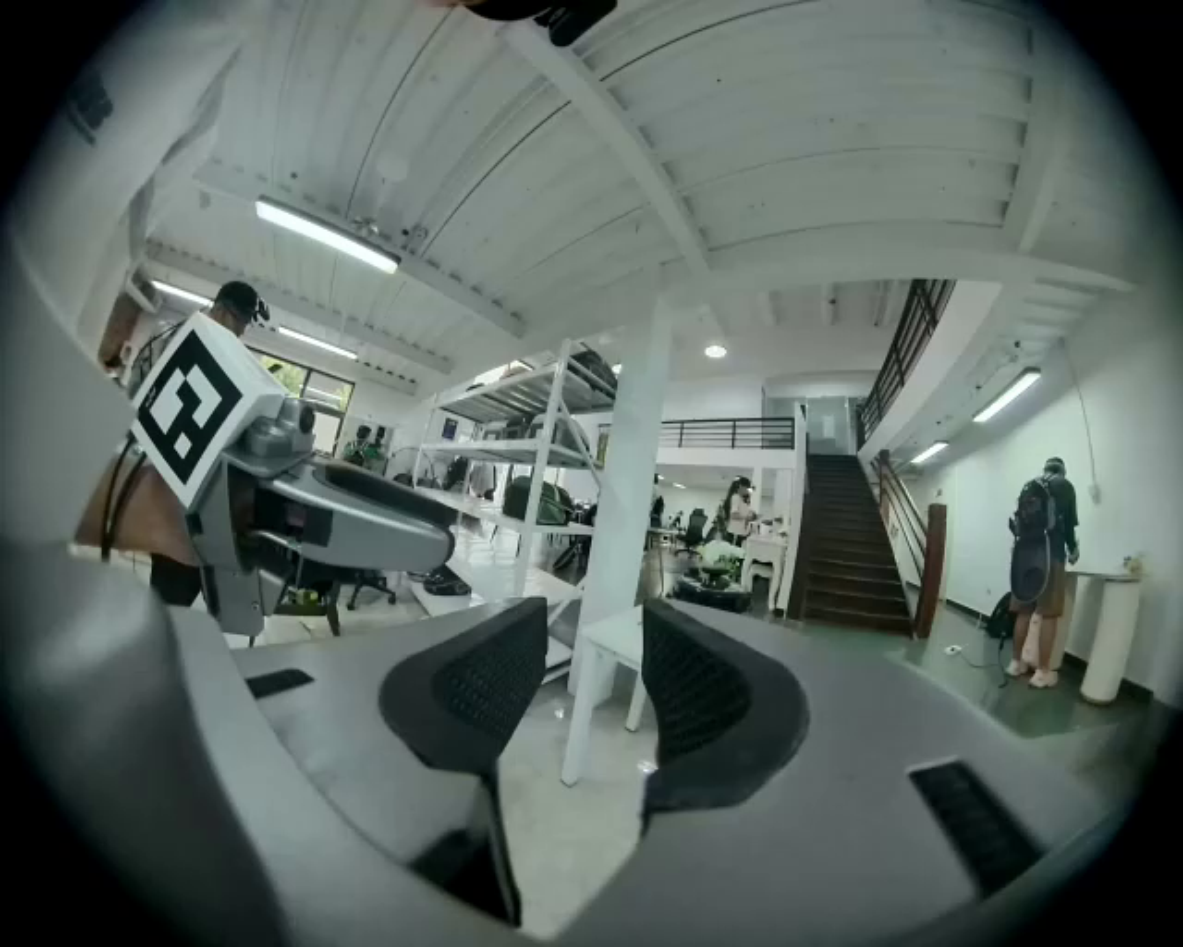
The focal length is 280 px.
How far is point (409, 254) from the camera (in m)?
1.802
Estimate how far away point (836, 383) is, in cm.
600.1
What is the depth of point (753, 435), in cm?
690.3
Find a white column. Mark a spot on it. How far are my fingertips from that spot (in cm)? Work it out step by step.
Where the fingertips would meet: at (577, 595), depth: about 10.7 cm
White column: at (625, 481), depth: about 157.6 cm
Forward = object depth - fingertip depth = 157.6 - 10.7 = 146.9 cm
Right of the fingertips: about 18.5 cm
Down from the fingertips: about 4.9 cm
Distance = sqrt(forward^2 + right^2 + down^2) = sqrt(146.9^2 + 18.5^2 + 4.9^2) = 148.1 cm
